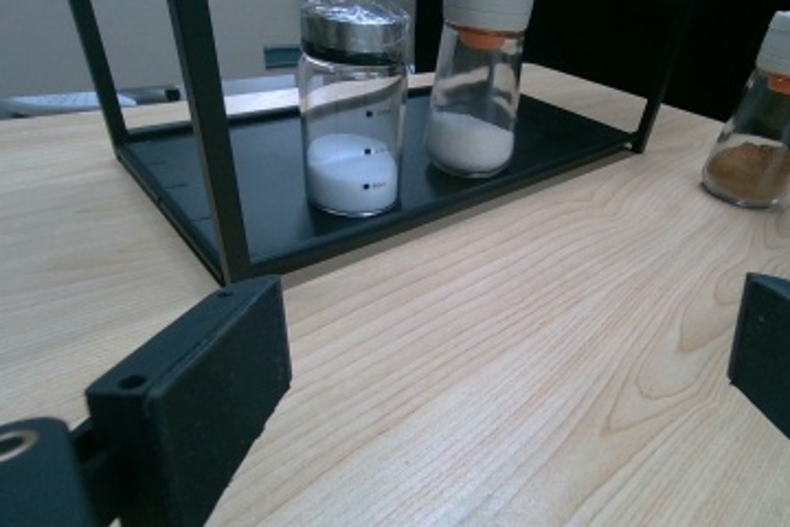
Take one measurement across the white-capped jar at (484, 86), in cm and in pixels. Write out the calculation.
Real size ≈ 7.0 cm
Edges: (434, 81), (519, 91)
Apparent size = √((519 − 434)² + (91 − 81)²) = 86 px
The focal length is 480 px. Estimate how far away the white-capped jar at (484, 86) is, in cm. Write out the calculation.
Depth = focal length × real size ÷ apparent size = 480 × 7.0 ÷ 86 = 39.1 cm
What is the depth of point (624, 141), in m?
0.545
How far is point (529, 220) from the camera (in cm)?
39.6
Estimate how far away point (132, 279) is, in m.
0.279
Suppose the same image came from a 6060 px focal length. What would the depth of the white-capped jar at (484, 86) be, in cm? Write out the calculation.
Depth = focal length × real size ÷ apparent size = 6060 × 7.0 ÷ 86 = 493.3 cm
